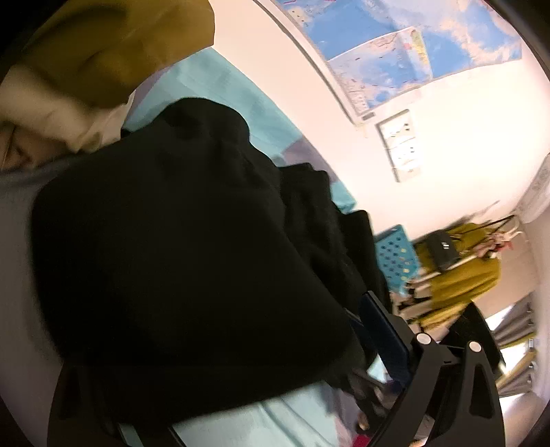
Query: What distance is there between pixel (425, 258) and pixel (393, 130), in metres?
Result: Approximately 0.887 metres.
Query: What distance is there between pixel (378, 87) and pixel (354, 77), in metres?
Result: Approximately 0.052 metres.
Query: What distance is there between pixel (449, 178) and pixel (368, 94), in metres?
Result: Approximately 0.501 metres.
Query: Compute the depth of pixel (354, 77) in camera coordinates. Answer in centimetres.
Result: Somewhere near 25.7 centimetres.
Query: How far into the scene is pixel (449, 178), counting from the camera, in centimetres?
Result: I'd estimate 52.3 centimetres.
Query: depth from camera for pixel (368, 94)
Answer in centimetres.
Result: Roughly 28.5 centimetres.
